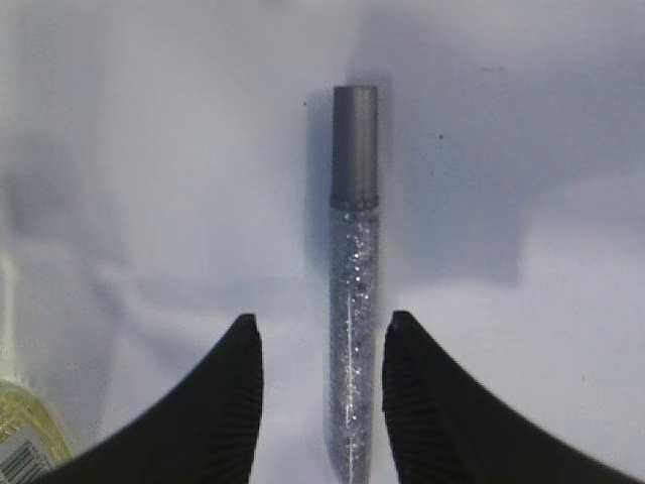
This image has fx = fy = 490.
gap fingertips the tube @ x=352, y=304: 22 mm.
